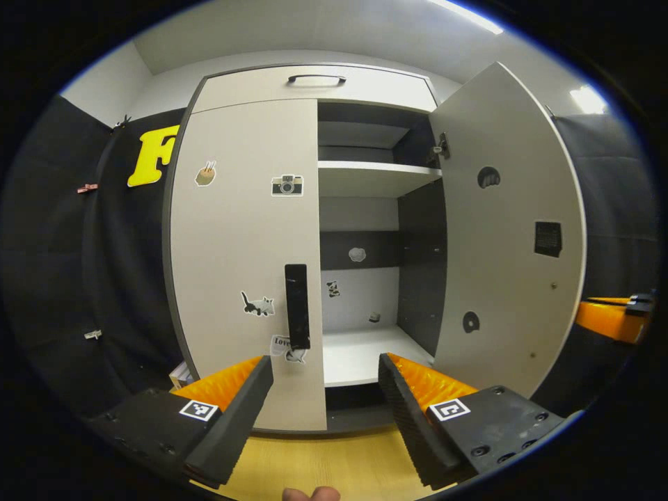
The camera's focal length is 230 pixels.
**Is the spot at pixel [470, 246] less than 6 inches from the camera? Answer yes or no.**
no

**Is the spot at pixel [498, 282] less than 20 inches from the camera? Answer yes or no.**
yes

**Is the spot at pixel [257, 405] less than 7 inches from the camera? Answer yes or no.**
yes

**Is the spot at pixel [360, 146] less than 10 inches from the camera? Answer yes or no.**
no

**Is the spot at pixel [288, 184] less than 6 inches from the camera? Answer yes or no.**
no

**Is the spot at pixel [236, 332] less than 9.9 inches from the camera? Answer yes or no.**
no

